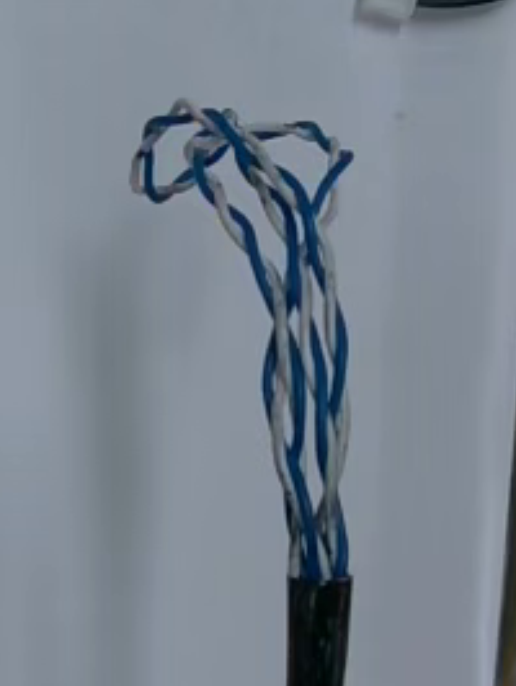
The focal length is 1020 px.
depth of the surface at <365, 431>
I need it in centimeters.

approx. 17.8 centimetres

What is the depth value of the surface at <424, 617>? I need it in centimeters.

approx. 18.5 centimetres

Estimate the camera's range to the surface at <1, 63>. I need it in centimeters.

approx. 16.0 centimetres

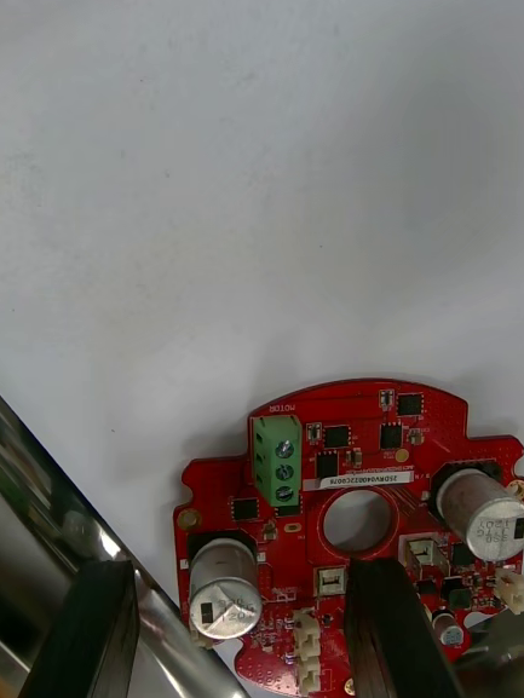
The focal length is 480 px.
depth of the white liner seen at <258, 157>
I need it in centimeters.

approx. 9.5 centimetres

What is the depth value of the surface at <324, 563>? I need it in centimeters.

approx. 12.1 centimetres

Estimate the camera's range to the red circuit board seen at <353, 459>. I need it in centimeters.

approx. 11.6 centimetres

